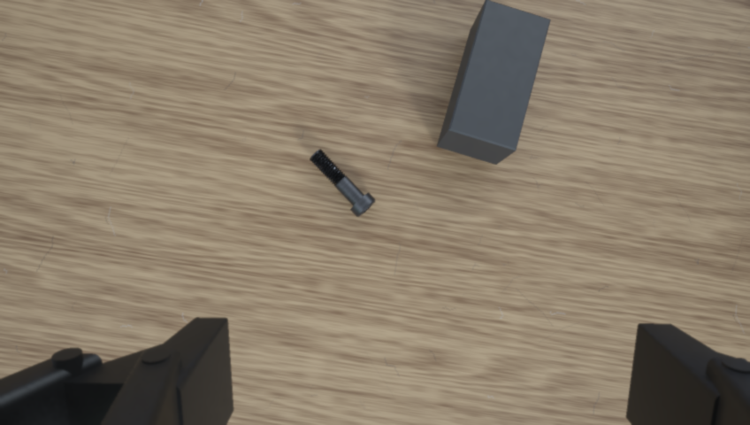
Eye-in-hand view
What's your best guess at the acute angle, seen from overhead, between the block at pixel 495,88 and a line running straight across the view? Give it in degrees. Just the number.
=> 73
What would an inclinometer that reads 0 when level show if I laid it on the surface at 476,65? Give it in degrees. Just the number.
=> 0
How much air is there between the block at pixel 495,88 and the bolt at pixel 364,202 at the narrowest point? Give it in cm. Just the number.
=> 5.2
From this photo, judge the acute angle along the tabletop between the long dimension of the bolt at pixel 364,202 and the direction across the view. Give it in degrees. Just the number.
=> 47
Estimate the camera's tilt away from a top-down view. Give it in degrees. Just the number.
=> 7
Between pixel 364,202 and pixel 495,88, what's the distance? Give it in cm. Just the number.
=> 9.7
